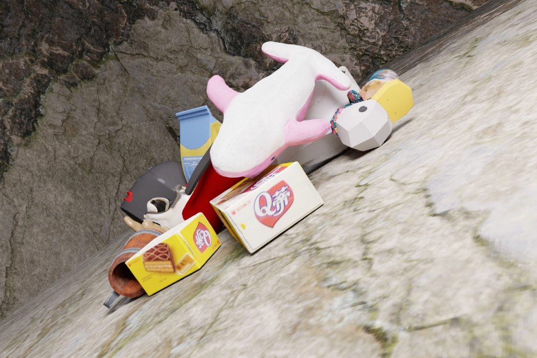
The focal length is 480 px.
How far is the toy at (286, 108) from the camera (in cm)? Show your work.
Opposite edges: (206, 87), (352, 88)
True size ≈ 20.9 cm
Size in pixels = √((352 − 206)² + (88 − 87)²) = 146 px
Distance from the camera = focal length × true size / size in pixels = 480 × 20.9 / 146 = 68.7 cm
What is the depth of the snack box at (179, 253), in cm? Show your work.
Opposite edges: (135, 277), (215, 231)
True size ≈ 13.5 cm
Size in pixels = √((215 − 135)² + (277 − 231)²) = 92 px
Distance from the camera = focal length × true size / size in pixels = 480 × 13.5 / 92 = 70.4 cm
